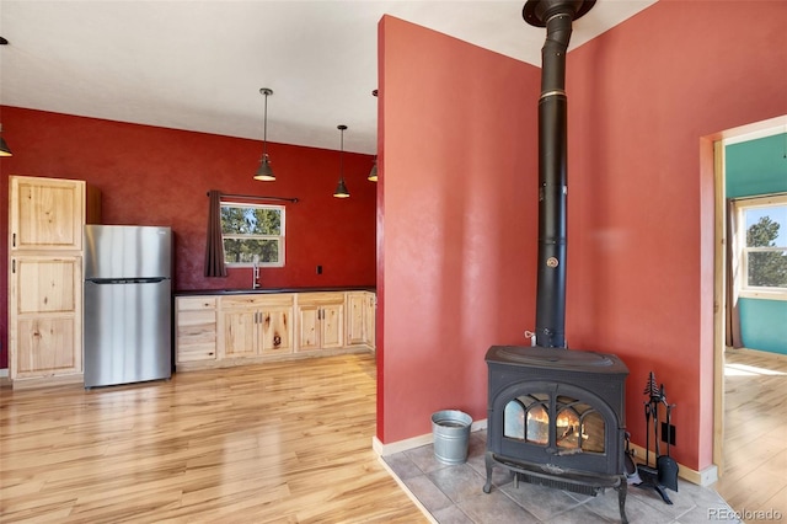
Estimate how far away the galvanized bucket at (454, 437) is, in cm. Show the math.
Edge pixels: (451, 409), (451, 464)
True size ≈ 34.8 cm
Apparent size = 464 - 409 = 55 px
Focal length ≈ 370 px
Depth = focal length * true size / apparent size = 370 * 34.8 / 55 = 234.1 cm
